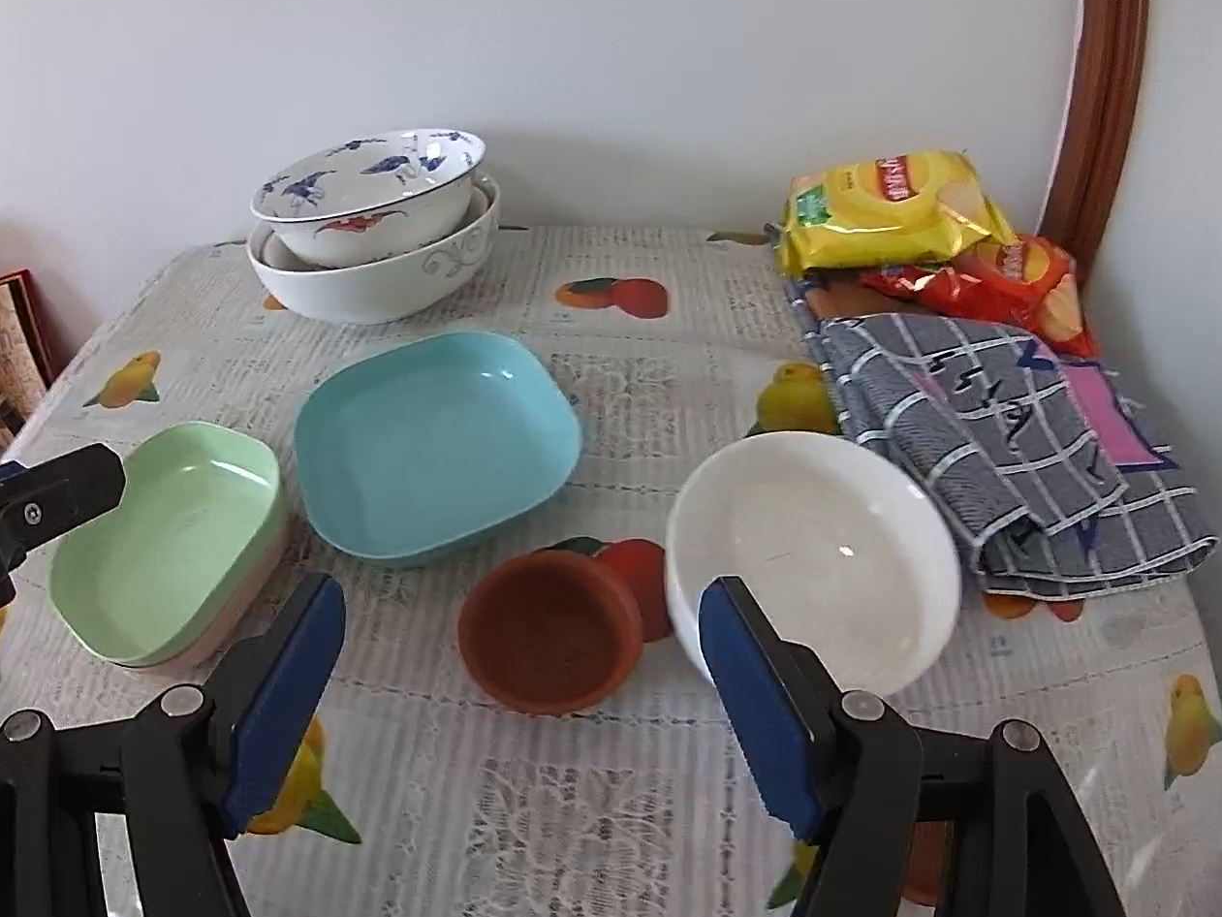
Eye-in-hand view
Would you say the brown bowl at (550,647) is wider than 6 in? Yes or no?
no
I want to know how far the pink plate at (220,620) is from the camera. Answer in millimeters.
about 233 mm
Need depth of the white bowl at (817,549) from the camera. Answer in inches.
about 9.4 in
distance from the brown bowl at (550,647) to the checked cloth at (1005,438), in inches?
about 11.2 in
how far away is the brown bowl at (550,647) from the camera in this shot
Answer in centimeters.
about 23.6 cm
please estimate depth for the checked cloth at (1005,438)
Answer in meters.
about 0.264 m
